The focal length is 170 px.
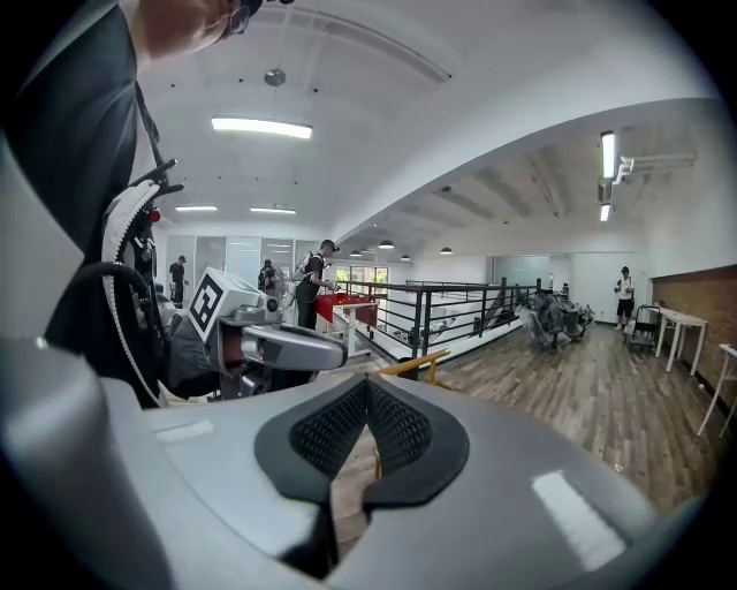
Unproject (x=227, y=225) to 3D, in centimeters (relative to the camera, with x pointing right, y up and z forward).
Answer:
(-441.4, 195.6, 438.0)

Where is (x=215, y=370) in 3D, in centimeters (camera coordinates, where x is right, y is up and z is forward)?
(-16.2, -8.8, 13.9)

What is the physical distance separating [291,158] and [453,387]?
16.191 ft

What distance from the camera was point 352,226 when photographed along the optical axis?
368.6cm

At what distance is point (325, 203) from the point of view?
5.736m

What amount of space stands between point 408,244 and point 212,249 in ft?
22.995

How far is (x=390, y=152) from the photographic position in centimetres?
234.9

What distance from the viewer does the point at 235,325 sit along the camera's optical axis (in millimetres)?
150

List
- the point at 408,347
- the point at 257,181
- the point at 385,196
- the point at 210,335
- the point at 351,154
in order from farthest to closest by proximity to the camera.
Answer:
the point at 257,181 → the point at 351,154 → the point at 385,196 → the point at 408,347 → the point at 210,335

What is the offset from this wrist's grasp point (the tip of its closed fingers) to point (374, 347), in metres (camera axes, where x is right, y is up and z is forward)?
(0.105, -0.878, 2.516)

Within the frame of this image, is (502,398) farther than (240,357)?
Yes

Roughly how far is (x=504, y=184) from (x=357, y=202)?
12.165ft

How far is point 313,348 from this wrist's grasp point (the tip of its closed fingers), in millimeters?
64

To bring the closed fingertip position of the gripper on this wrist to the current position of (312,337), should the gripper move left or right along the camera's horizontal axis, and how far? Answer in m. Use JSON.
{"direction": "left", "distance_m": 0.059}

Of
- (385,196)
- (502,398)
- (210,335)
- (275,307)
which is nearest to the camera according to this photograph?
(210,335)

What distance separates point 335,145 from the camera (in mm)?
2850

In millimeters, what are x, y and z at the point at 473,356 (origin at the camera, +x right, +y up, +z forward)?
(1535, -1005, 2208)

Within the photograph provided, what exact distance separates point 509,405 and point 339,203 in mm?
5607

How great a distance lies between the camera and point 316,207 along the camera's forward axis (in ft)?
18.363

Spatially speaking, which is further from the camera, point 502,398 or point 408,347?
point 408,347

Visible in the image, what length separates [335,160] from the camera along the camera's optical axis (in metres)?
3.357

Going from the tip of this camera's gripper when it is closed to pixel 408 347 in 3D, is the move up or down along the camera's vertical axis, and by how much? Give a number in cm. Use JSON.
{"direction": "down", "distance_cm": 73.2}

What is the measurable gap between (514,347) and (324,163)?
5.312 m

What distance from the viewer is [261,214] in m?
4.801

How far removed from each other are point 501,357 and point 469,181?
3.954 metres

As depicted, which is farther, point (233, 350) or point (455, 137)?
point (455, 137)

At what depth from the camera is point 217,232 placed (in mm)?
4259
